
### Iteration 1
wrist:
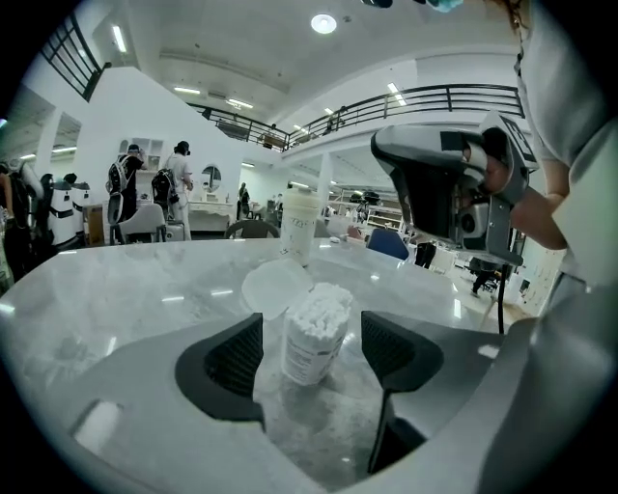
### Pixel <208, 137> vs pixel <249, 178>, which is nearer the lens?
Pixel <208, 137>.

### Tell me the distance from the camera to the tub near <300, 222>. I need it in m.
0.32m.


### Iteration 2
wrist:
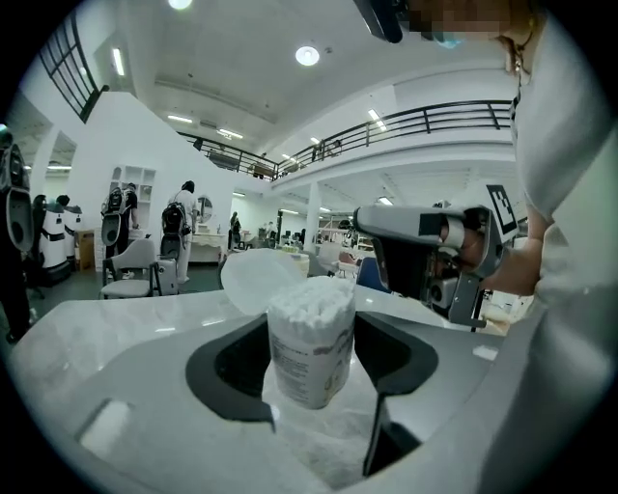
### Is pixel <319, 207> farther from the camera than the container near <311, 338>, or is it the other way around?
Pixel <319, 207>.

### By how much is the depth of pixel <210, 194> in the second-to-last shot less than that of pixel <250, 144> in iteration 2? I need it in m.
4.26m.

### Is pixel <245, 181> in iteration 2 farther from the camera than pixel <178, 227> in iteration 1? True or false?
True.

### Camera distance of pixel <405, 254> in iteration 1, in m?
1.19m.

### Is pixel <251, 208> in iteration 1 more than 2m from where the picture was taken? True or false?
True.

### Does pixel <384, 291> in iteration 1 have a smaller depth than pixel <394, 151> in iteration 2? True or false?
True.

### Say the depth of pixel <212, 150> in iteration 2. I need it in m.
3.94m.

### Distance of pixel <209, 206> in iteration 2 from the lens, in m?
2.73m.

